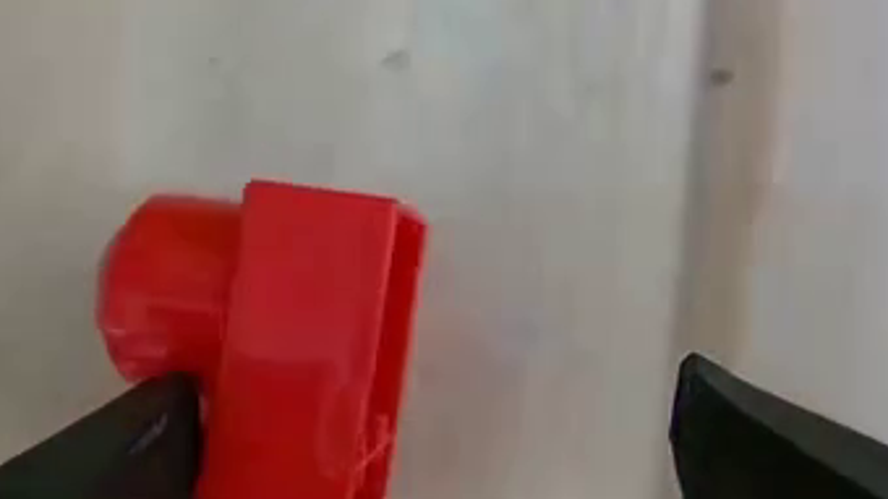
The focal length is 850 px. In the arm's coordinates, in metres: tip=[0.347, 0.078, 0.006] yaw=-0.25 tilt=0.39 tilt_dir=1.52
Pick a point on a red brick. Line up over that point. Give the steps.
Red brick: pixel (272, 489)
Going straight down, the gripper lands at: (451, 388)
Error right in the picture ~ -0.021 m
Error up in the picture ~ -0.007 m
Picture right, in the arm's axes = (cos(yaw), sin(yaw)) = (cos(-0.25), sin(-0.25)) = (0.969, -0.247)
Picture up, in the arm's axes = (-sin(yaw), cos(yaw)) = (0.247, 0.969)
Move = error right * picture right + error up * picture up = -0.021 * (0.969, -0.247) + (-0.007) * (0.247, 0.969) = (-0.022, -0.002) m
Target = tip + move = (0.347, 0.078) + (-0.022, -0.002) = (0.325, 0.076) m
Length of the move = sqrt((-0.022)**2 + (-0.002)**2) = 0.022 m
Lined up before moving (within 0.02 m)? 0.022 >= 0.02, so no
